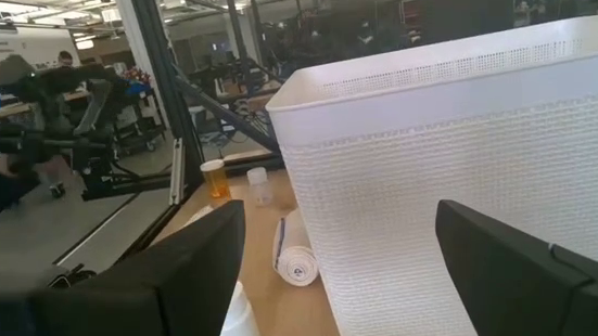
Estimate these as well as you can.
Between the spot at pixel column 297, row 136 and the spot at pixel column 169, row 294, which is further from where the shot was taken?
The spot at pixel column 297, row 136

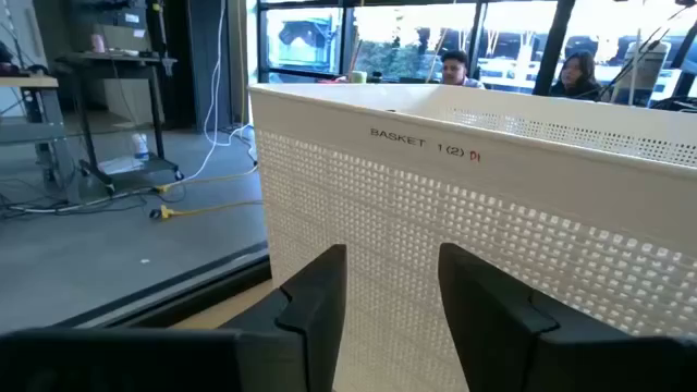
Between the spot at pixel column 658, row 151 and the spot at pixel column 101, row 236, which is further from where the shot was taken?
The spot at pixel column 101, row 236

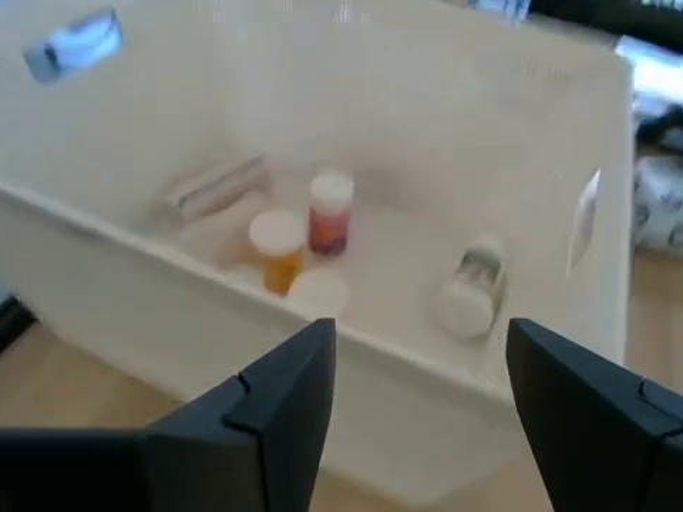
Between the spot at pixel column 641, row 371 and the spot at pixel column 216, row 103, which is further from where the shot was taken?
The spot at pixel column 216, row 103

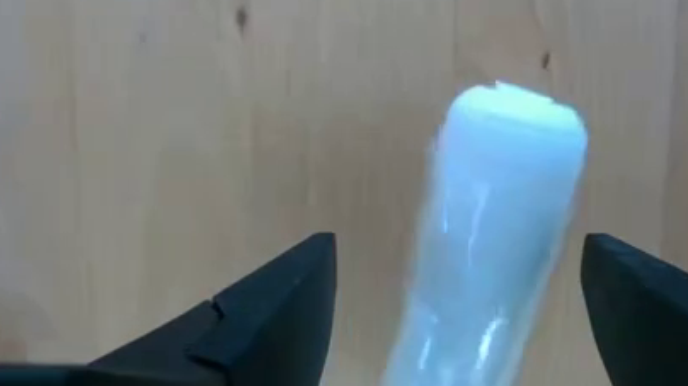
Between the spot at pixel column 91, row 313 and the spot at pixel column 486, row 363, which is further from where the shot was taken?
The spot at pixel column 91, row 313

